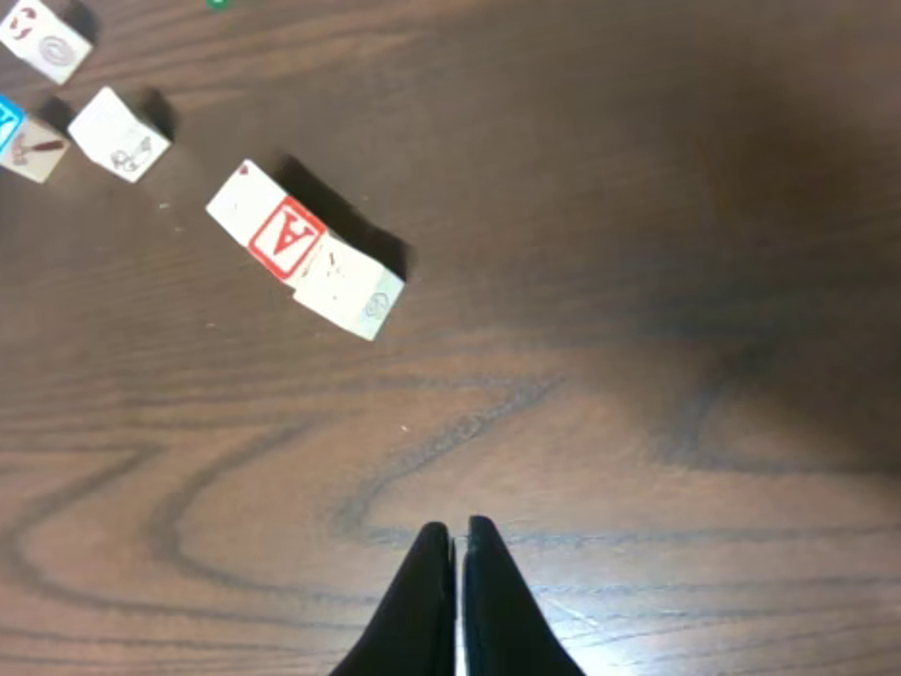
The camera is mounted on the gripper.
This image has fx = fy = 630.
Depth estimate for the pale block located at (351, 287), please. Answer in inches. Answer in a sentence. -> From where the picture was taken, the pale block located at (351, 287) is about 10.1 in away.
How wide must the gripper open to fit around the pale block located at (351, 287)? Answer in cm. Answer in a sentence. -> The breadth of the pale block located at (351, 287) is about 3.8 cm.
